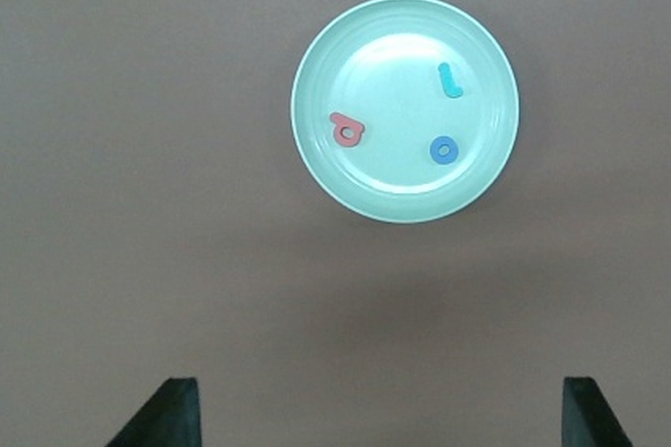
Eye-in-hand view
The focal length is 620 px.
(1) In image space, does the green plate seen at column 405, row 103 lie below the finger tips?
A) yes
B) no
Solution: B
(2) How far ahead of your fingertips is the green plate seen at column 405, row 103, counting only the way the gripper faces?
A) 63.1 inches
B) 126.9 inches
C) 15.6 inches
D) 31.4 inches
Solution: C
